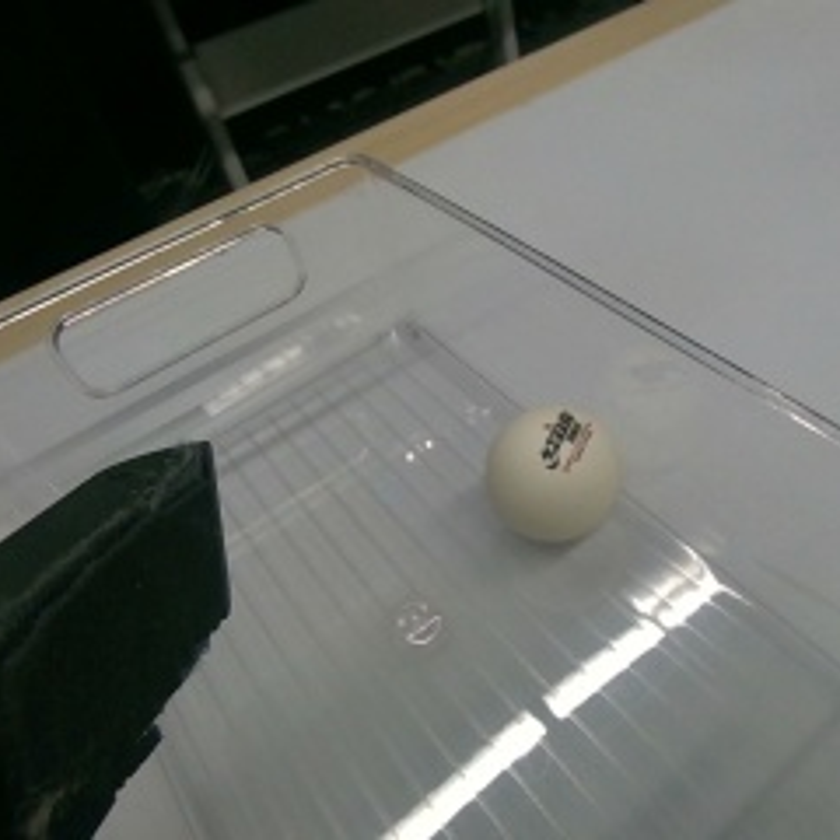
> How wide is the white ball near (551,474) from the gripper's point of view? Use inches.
1.5 in
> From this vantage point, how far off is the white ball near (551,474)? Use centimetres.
21.8 cm
